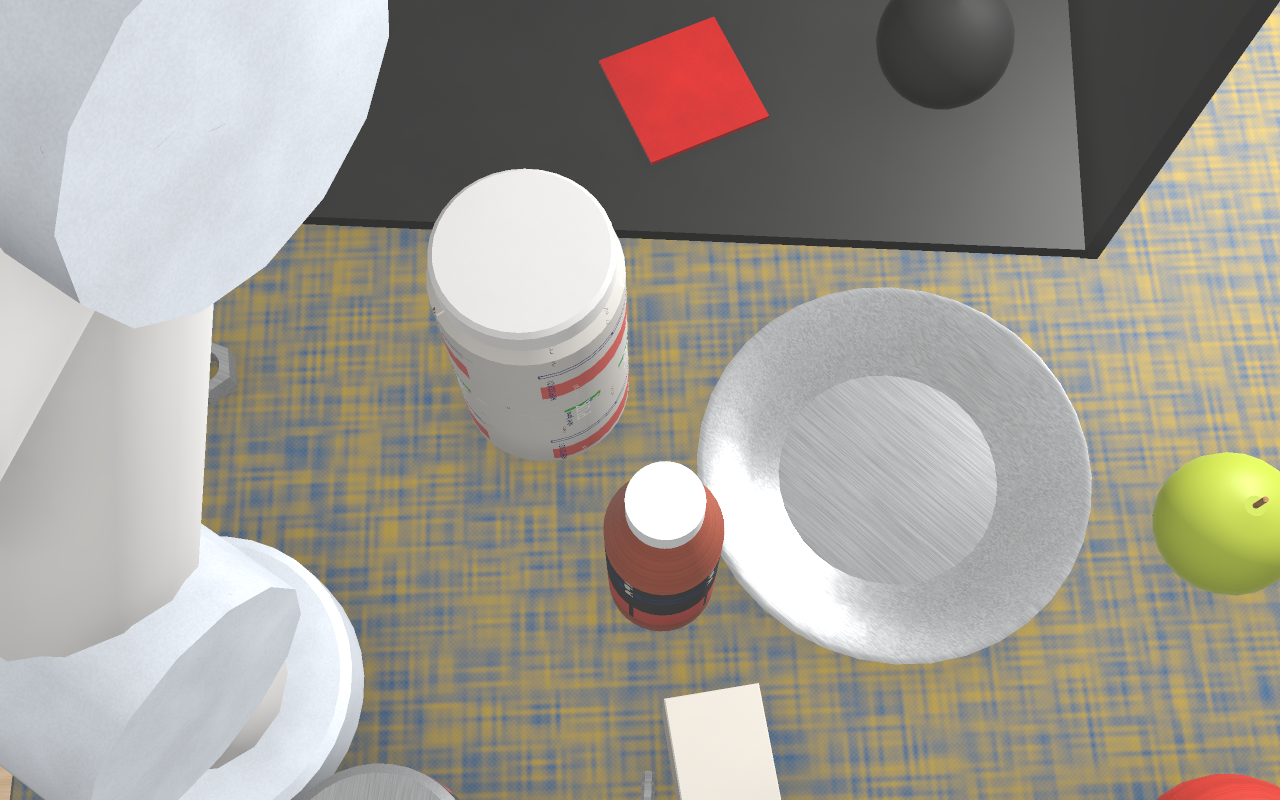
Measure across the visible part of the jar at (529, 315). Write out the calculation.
Physical size: about 7.4 cm
Endpoints: (446, 346), (625, 282)
Size in pixels = sqrt((625 - 446)^2 + (346 - 282)^2) = 190 px
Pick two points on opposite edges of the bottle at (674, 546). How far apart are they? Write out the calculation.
Physical size: about 4.5 cm
Endpoints: (605, 546), (721, 546)
Size in pixels = 721 - 605 = 116 px
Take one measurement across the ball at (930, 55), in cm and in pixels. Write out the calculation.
Physical size: about 6.3 cm
Endpoints: (877, 55), (1011, 55)
Size in pixels = 1011 - 877 = 134 px
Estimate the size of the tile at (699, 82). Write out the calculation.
Physical size: about 6.5 cm
Endpoints: (625, 112), (741, 66)
Size in pixels = sqrt((741 - 625)^2 + (112 - 66)^2) = 125 px
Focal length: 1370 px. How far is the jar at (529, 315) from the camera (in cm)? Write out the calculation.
Depth = focal length * physical size / size in pixels = 1370 * 7.4 / 190 = 53.4 cm
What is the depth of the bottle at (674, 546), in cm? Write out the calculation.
Depth = focal length * physical size / size in pixels = 1370 * 4.5 / 116 = 53.1 cm
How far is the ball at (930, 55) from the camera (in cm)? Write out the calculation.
Depth = focal length * physical size / size in pixels = 1370 * 6.3 / 134 = 64.4 cm
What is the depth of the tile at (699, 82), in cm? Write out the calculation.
Depth = focal length * physical size / size in pixels = 1370 * 6.5 / 125 = 71.2 cm
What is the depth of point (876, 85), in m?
0.70
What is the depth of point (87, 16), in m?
0.23
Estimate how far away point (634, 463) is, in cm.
64.5
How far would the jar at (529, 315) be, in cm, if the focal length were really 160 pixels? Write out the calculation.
Depth = focal length * physical size / size in pixels = 160 * 7.4 / 190 = 6.2 cm
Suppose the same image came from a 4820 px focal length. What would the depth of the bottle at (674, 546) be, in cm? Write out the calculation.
Depth = focal length * physical size / size in pixels = 4820 * 4.5 / 116 = 187.0 cm
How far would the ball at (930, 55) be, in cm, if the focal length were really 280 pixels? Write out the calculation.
Depth = focal length * physical size / size in pixels = 280 * 6.3 / 134 = 13.2 cm
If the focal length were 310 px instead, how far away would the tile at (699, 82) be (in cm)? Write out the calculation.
Depth = focal length * physical size / size in pixels = 310 * 6.5 / 125 = 16.1 cm
